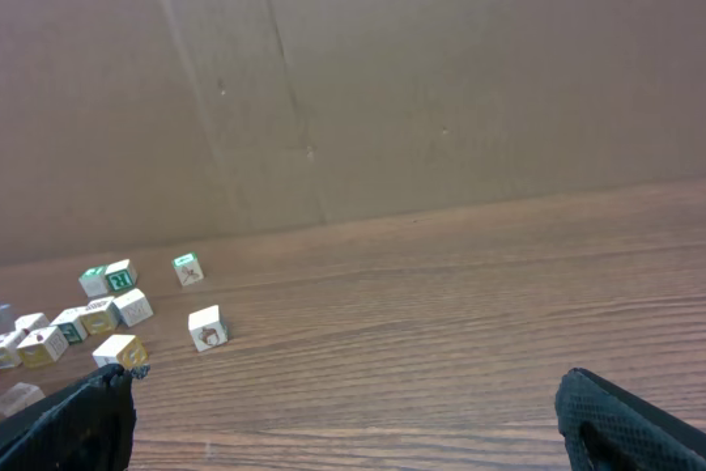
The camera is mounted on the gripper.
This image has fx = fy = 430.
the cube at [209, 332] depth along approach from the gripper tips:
27.0 centimeters
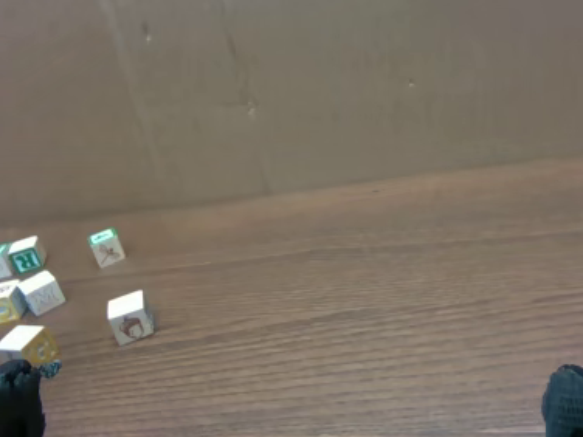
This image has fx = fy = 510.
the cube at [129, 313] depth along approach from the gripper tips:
26.9 centimeters
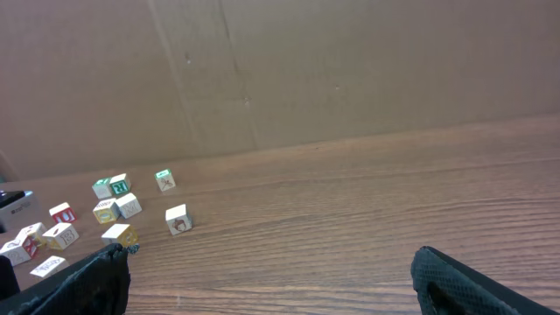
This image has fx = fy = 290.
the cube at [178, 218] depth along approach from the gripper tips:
26.9 centimeters
